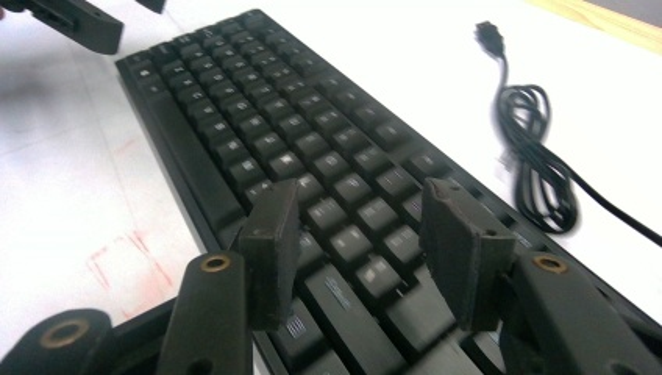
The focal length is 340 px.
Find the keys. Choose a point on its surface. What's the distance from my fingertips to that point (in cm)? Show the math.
Where the fingertips would meet: at (357, 206), depth ≈ 11.2 cm
Keys: at (313, 147), depth ≈ 18.4 cm
Ahead = object depth - fingertip depth = 18.4 - 11.2 = 7.2 cm
Right of the fingertips ≈ -1.8 cm
Down from the fingertips ≈ -2.8 cm
Total distance = sqrt(ahead^2 + right^2 + down^2) = sqrt(7.2^2 + (-1.8)^2 + (-2.8)^2) = 7.9 cm
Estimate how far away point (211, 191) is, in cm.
17.2
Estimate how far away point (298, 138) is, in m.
0.193
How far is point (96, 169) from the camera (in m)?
0.209
